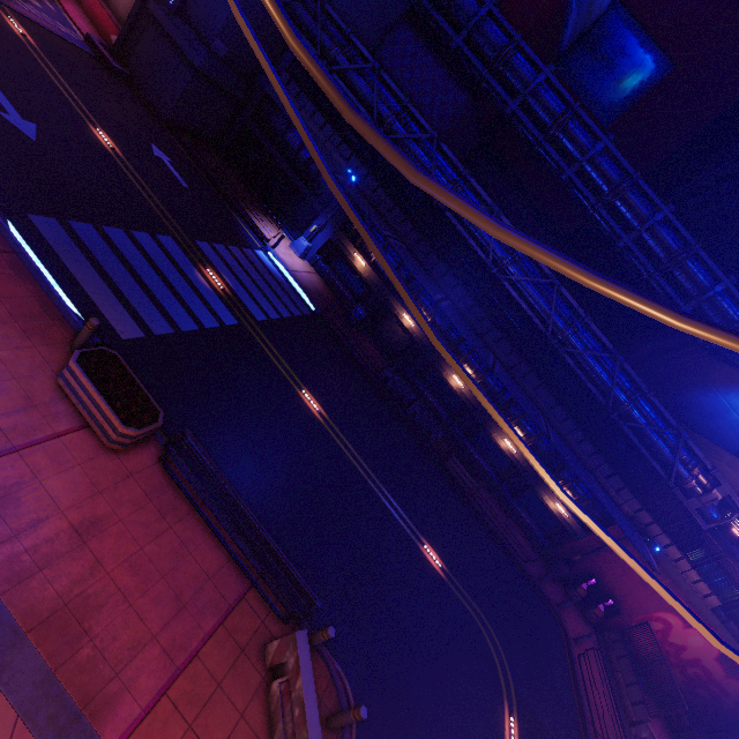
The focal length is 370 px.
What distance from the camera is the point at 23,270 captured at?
9.09 m

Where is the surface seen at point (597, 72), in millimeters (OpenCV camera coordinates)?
(17002, -22167, 27547)

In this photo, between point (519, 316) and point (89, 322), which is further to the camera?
point (519, 316)

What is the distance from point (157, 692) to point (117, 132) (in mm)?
21191

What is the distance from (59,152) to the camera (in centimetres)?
1310

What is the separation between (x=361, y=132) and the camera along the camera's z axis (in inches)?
70.5

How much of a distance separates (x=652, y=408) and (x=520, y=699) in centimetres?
1631

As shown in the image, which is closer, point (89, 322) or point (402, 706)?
point (89, 322)

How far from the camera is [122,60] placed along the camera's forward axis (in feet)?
71.9

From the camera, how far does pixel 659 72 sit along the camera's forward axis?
26453 millimetres

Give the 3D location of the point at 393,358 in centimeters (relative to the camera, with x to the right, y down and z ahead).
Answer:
(159, -74, 2480)

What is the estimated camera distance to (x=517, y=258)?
2042 cm

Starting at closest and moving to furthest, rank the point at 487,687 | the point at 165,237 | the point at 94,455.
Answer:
the point at 94,455 < the point at 487,687 < the point at 165,237

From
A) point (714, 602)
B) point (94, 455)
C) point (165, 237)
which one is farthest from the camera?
point (714, 602)

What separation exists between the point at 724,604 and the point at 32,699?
32.1m

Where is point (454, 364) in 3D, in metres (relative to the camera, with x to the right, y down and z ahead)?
(0.45, -0.03, 1.95)

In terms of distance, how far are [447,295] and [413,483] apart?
11.4m

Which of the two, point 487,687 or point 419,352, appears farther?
point 419,352

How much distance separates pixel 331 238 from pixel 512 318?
1252 centimetres

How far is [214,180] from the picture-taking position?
71.4 feet

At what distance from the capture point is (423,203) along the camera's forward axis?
2202cm

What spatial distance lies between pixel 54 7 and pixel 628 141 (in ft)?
123

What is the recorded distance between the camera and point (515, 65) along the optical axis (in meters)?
20.9
